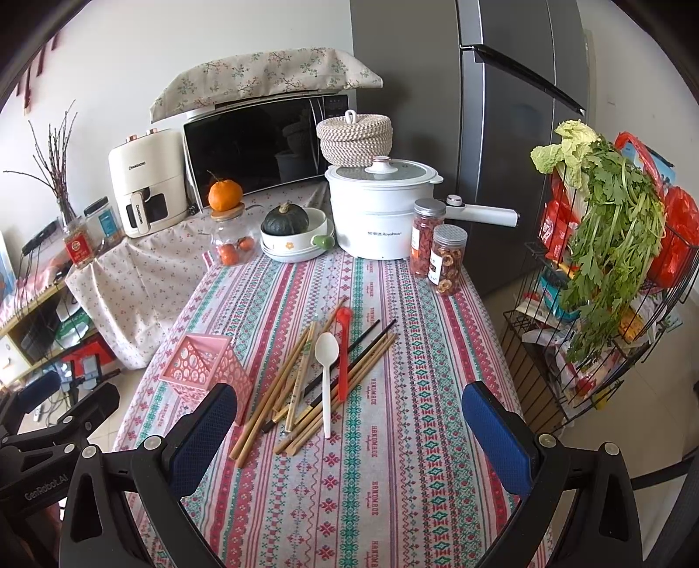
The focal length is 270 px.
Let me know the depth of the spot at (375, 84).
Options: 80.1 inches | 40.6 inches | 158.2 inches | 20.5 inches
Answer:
20.5 inches
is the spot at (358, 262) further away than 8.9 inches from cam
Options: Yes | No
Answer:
Yes
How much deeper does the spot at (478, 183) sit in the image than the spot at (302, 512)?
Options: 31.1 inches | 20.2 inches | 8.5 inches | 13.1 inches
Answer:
13.1 inches
